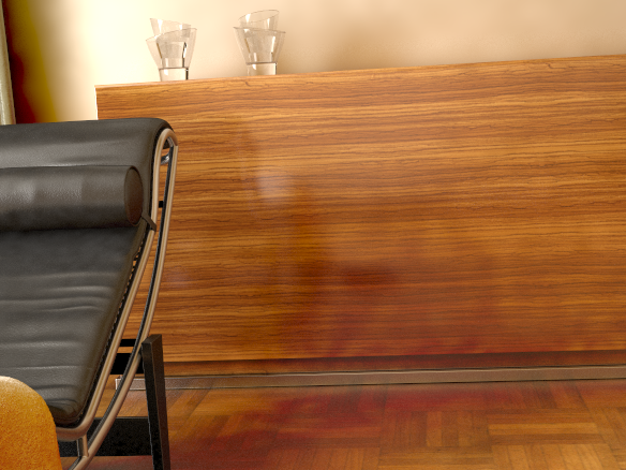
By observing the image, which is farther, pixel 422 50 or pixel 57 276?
pixel 422 50

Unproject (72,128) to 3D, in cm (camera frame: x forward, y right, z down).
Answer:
(219, -55, -25)

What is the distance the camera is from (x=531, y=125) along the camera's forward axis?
2.57m

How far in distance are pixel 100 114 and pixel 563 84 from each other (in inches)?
51.2

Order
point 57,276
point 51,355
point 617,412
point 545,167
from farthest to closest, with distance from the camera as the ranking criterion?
point 545,167
point 617,412
point 57,276
point 51,355

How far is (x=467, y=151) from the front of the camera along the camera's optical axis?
8.53 ft

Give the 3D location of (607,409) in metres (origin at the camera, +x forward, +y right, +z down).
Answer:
(2.40, 0.75, 0.44)

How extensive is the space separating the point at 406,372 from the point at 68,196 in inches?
46.5

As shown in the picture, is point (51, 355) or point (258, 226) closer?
point (51, 355)

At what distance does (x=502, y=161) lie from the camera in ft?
8.50

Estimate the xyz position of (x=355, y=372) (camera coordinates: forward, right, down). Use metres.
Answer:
(2.74, 0.12, 0.40)

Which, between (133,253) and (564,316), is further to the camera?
(564,316)

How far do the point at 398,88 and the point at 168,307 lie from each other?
91cm

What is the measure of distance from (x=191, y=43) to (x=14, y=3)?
75 centimetres

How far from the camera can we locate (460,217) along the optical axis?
263cm

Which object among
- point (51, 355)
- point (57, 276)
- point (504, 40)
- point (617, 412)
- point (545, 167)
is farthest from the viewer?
point (504, 40)

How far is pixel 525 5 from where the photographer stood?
295cm

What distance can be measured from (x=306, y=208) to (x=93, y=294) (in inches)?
36.2

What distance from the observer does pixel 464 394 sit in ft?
8.51

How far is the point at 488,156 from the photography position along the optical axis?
8.51ft

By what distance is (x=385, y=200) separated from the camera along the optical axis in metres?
2.65

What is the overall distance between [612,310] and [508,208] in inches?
15.9

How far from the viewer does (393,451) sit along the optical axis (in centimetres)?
221
